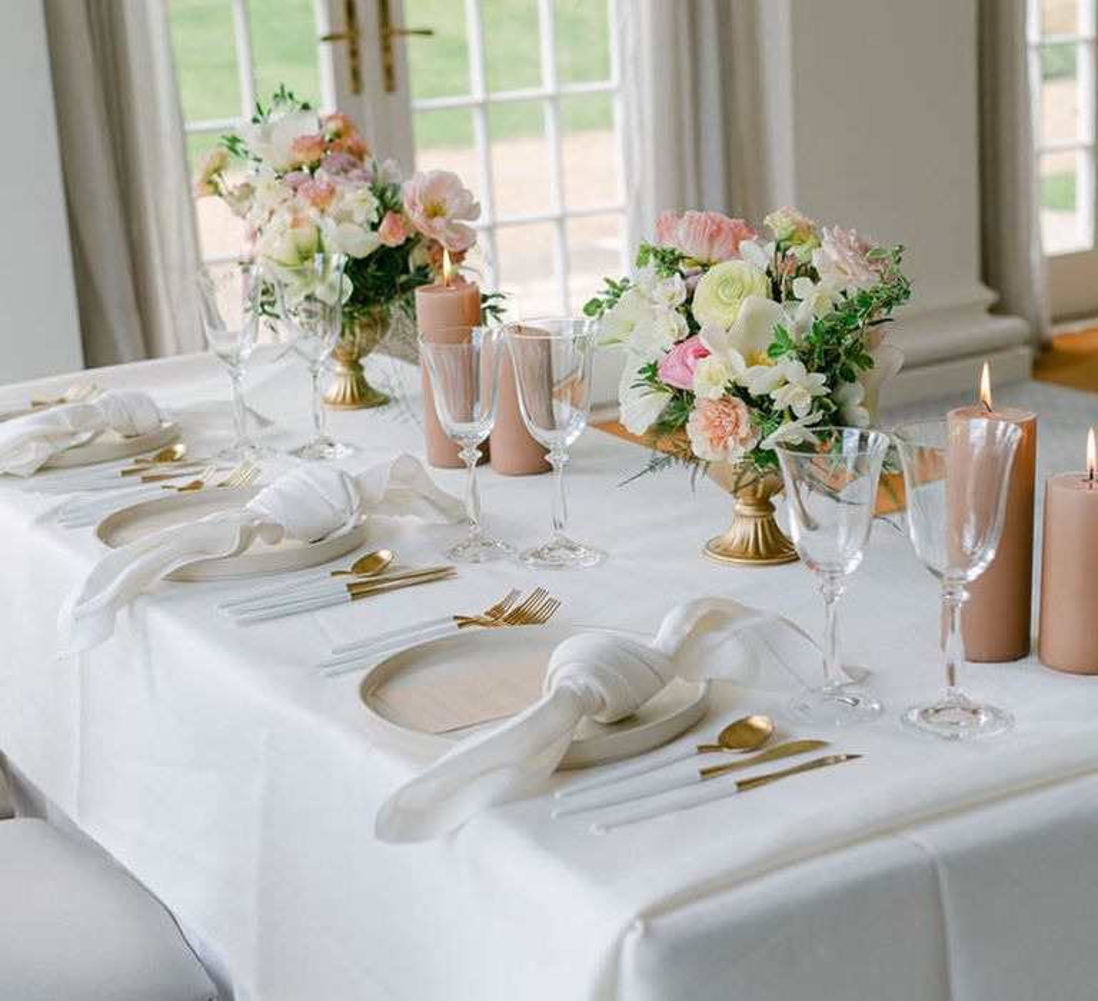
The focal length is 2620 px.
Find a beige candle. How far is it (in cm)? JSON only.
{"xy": [1014, 552], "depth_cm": 194.5}
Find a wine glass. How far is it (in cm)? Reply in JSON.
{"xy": [955, 541], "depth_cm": 181.9}
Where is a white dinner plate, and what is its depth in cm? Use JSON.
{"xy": [531, 659], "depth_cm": 201.8}
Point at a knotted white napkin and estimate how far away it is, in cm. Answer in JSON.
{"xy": [604, 701], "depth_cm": 181.0}
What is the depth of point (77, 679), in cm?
235.8
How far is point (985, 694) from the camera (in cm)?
191.1
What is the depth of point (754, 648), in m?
1.895
